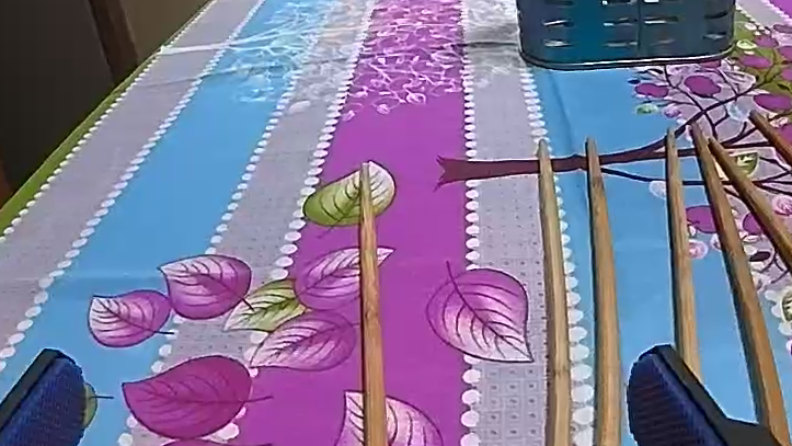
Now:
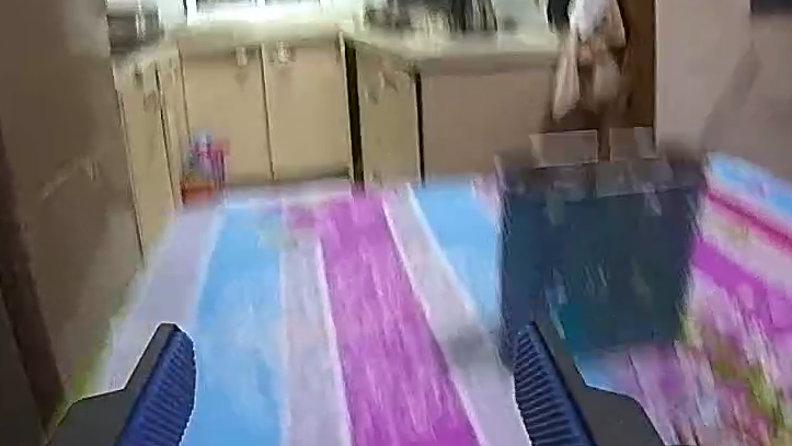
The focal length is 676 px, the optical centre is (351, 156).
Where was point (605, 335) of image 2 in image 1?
[631, 27]
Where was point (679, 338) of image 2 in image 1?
[729, 49]
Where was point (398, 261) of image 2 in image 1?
out of view
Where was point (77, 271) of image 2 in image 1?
hidden
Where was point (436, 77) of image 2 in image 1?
out of view
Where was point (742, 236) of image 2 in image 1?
out of view
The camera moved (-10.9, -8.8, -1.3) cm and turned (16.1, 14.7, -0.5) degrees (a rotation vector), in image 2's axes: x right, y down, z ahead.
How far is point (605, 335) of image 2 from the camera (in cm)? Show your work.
In image 1: (631, 27)
Lens distortion: too large to triangulate
Depth by eye ~ 43.5 cm
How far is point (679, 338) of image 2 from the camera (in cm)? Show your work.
In image 1: (729, 49)
Lens distortion: too large to triangulate
Depth by eye ~ 45.6 cm
